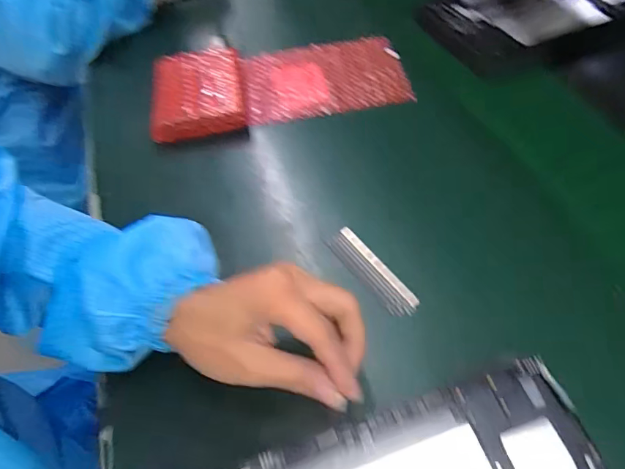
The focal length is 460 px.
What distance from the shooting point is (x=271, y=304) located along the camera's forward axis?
254 mm

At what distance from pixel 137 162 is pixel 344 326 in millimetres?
511

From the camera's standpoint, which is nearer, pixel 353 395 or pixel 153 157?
pixel 353 395

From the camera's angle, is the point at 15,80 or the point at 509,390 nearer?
the point at 509,390

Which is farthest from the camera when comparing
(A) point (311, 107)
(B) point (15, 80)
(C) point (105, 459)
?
(B) point (15, 80)

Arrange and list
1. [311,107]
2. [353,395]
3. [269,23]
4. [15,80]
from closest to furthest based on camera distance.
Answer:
[353,395], [311,107], [15,80], [269,23]

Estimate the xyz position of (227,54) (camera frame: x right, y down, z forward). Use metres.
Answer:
(-0.094, -0.200, 0.519)

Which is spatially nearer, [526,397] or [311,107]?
[526,397]

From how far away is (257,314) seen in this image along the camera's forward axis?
0.833 ft

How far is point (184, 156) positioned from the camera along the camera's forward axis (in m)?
0.668

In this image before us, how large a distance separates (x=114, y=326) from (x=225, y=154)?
43.0cm

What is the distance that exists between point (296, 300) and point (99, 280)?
11.7 cm

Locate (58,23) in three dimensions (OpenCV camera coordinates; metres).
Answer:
(-0.283, -0.235, 0.528)

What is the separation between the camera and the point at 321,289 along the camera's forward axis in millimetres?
269

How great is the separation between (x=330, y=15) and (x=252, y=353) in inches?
27.08

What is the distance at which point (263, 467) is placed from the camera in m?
0.262

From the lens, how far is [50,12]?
1.708 feet

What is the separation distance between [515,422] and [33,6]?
2.018ft

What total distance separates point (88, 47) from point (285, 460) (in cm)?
51.5

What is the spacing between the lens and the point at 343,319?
268mm

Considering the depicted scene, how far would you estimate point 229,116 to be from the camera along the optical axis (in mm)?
453

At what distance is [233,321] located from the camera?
254 millimetres

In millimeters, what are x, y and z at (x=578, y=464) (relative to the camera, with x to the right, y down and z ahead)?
(147, 128, 244)
